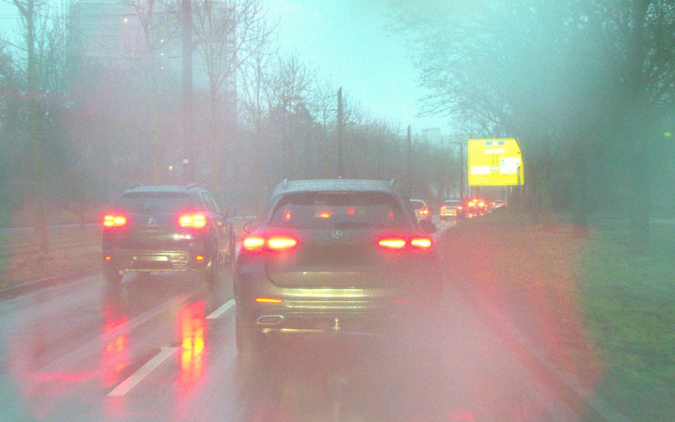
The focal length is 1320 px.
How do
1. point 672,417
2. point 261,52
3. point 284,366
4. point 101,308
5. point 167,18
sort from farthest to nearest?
point 261,52 > point 167,18 > point 101,308 > point 284,366 > point 672,417

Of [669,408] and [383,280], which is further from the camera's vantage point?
[383,280]

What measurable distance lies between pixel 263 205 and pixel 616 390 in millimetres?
3349

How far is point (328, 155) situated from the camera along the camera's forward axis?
10869 mm

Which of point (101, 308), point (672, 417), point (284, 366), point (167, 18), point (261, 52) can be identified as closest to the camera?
point (672, 417)

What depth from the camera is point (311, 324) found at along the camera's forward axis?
10.9 meters

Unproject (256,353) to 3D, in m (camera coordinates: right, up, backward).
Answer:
(-0.66, -1.16, -10.81)

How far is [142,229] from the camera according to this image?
20.6 metres

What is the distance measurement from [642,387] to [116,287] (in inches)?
517

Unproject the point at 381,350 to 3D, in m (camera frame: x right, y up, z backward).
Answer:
(0.37, -1.14, -10.88)

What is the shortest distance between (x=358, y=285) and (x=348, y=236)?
0.41 meters

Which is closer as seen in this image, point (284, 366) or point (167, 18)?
point (284, 366)

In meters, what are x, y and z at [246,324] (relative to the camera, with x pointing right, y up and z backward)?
(-0.75, -0.93, -10.86)

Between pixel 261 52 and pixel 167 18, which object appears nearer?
pixel 167 18

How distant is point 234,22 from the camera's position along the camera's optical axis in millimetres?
44506

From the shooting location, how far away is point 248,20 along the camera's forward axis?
44723mm

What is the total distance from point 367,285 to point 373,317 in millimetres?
267

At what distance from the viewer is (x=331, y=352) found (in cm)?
1080

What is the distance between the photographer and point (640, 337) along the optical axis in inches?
486

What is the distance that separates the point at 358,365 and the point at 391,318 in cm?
48

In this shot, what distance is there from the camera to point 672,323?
45.6ft

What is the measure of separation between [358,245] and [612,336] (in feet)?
9.98

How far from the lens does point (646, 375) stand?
9746 mm
